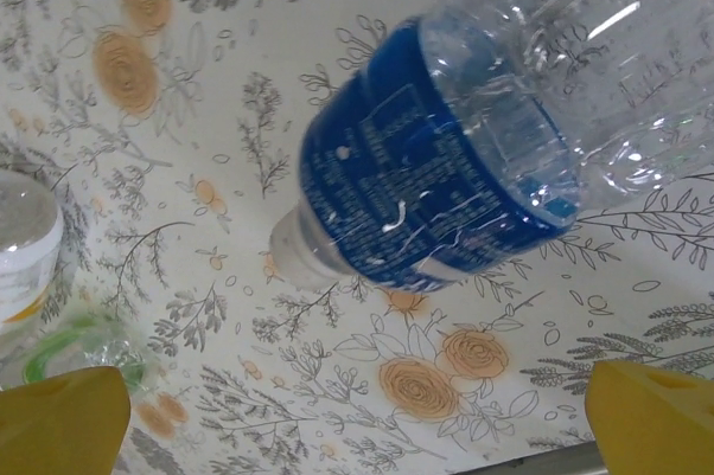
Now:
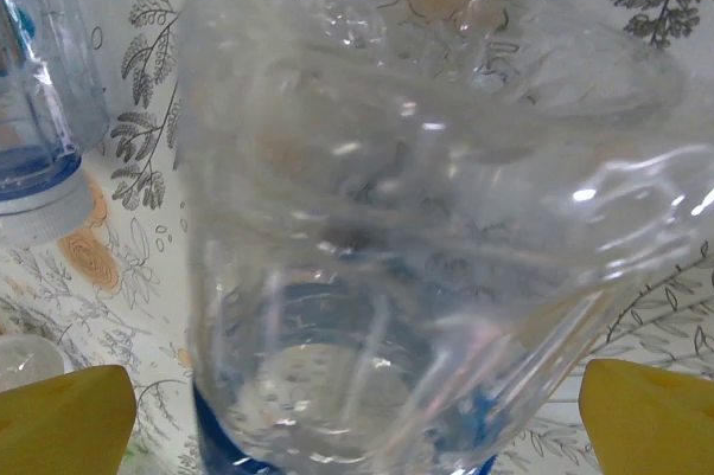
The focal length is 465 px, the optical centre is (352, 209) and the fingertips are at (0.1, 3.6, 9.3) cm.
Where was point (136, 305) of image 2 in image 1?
[166, 130]
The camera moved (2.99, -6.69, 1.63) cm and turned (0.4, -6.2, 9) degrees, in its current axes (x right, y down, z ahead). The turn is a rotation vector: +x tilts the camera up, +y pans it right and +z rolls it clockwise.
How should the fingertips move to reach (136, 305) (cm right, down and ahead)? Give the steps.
Same point in image 1: (166, 130)
Lens distortion: small
Corrected for the turn = (166, 130) rotated by (-0.4, 6.2, -9) degrees = (213, 161)
Shift in y = 161 - 305 = -144 px
Pixels from centre = 161 - 209 = -48 px
Depth = (focal length × move down - pixels from centre × move ahead) / shift = (465 × (-6.69) - (-48) × 1.63) / (-144) = (-3110.85 - (-78.24)) / (-144) = -3032.61 / (-144) = 21.1 cm
Right of the camera = (x - centre x) × depth / focal length = (136 - 352) × 21.1 / 465 = -9.8 cm
Down from the camera = (y - centre y) × depth / focal length = (305 - 209) × 21.1 / 465 = 4.4 cm
From the fingertips = (right, down, depth) - fingertips = (-9.8, 4.4, 21.1) - (0.1, 3.6, 9.3) = (-9.9, 0.8, 11.8) cm
Would closing now pinch that exact spot? no
